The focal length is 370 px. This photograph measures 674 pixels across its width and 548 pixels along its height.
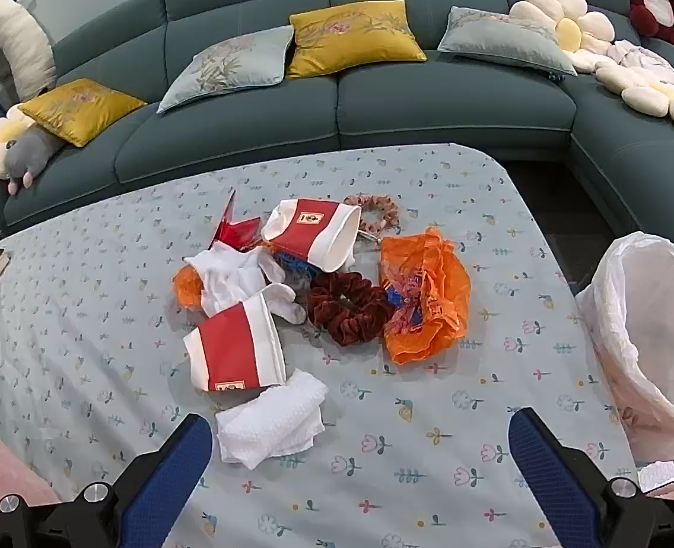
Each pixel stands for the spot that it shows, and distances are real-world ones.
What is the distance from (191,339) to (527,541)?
0.330 meters

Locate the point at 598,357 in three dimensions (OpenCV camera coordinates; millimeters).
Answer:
(254, 76, 282)

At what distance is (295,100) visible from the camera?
3.068 feet

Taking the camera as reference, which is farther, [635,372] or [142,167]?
[142,167]

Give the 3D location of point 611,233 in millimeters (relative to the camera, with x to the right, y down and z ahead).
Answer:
(911, -158, 967)

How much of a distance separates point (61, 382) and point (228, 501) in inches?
11.11

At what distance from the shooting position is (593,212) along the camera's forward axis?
1.047 metres

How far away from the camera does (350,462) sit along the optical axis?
262 mm

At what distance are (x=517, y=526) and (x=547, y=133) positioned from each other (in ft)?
3.349

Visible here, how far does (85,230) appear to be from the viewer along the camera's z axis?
0.573 metres

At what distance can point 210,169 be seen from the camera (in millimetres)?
969

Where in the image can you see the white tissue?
(273,415)

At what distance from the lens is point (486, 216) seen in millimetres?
434

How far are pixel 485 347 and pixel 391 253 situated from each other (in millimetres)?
142

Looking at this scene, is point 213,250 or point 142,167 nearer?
point 213,250

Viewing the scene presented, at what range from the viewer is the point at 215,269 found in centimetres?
35.5

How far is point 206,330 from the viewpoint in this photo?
12.53 inches

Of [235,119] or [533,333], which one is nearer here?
[533,333]
